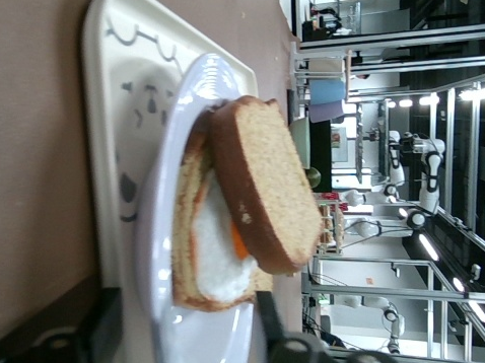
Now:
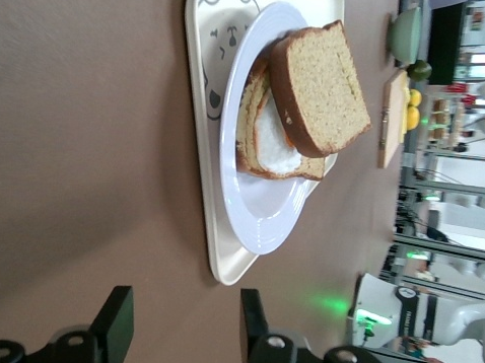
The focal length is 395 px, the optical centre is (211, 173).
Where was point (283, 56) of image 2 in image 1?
[231, 124]
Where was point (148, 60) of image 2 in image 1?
[7, 98]
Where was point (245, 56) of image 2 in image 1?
[182, 117]
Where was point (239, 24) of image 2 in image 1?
[160, 86]
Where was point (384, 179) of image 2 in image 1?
[292, 288]
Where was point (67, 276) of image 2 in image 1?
out of view
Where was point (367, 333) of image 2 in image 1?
out of view
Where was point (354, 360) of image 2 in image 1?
on the gripper
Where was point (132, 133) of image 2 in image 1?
out of view
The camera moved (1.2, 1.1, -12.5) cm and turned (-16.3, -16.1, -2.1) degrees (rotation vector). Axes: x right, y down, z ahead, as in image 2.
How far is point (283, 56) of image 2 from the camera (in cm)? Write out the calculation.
Same point in image 1: (231, 124)
Lens distortion: small
With the camera's turn undone = (231, 124) rotated by (16.3, 16.1, 2.1) degrees = (359, -2)
Parallax in x = 359 − 283 = 76 px
Pixels from centre = 359 − 211 = 148 px
Depth = (focal length × move right − pixels from centre × move ahead) ÷ parallax = (395 × 1.2 − 148 × (-12.5)) ÷ 76 = (474 − (-1850)) ÷ 76 = 2324 ÷ 76 = 30.6 cm
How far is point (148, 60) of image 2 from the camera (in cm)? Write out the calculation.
Same point in image 1: (7, 98)
Lens distortion: small
With the camera's turn undone = (7, 98) rotated by (16.3, 16.1, 2.1) degrees = (125, -20)
Parallax in y = -20 − 60 = -80 px
Pixels from centre = -20 − 173 = -193 px
Depth = (focal length × move down − pixels from centre × move ahead) ÷ parallax = (395 × 1.1 − (-193) × (-12.5)) ÷ (-80) = (434.5 − 2412.5) ÷ (-80) = -1978 ÷ (-80) = 24.7 cm
